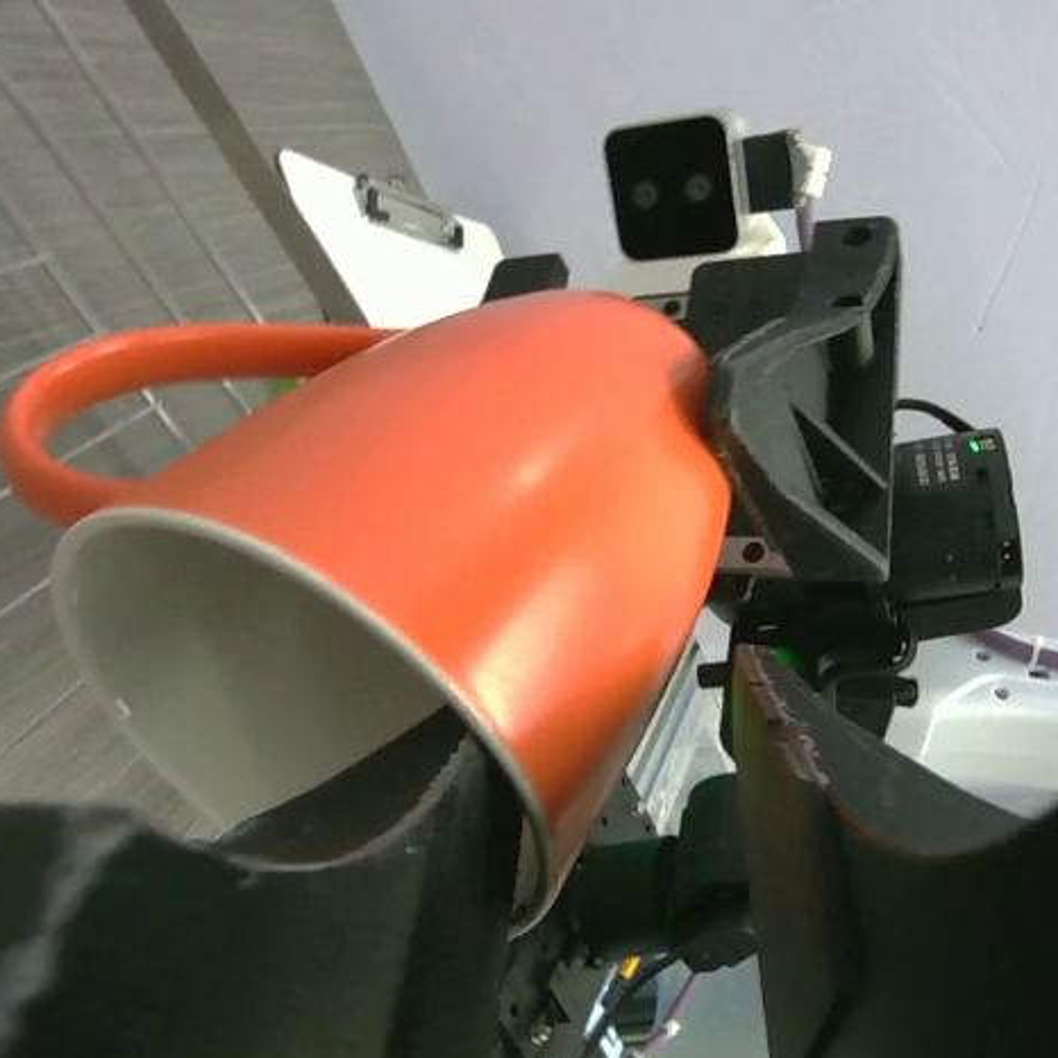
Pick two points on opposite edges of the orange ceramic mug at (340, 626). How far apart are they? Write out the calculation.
Real size ~ 8.9 cm
Endpoints: (74, 651), (704, 593)
Apparent size = sqrt((704 - 74)**2 + (651 - 593)**2) = 633 px
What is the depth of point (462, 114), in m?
0.65
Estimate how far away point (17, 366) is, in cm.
31.2
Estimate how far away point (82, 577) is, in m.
0.11
